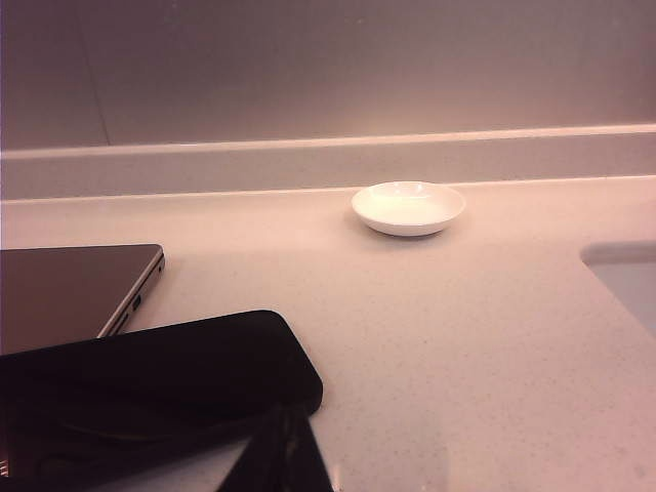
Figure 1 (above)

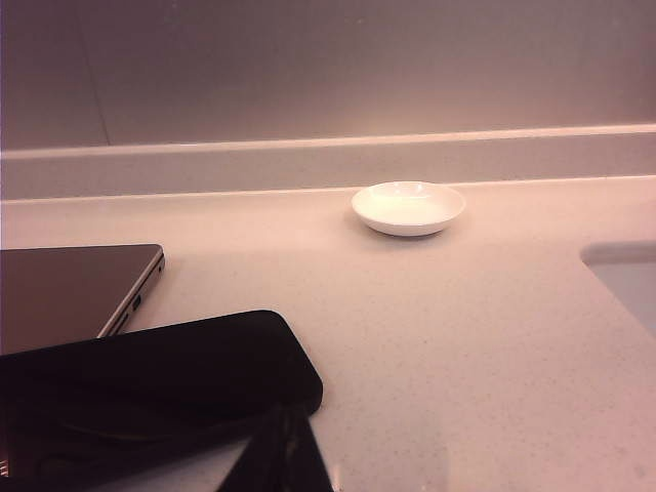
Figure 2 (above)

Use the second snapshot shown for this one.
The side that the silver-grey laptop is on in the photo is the left.
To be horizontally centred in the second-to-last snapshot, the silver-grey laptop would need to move right.
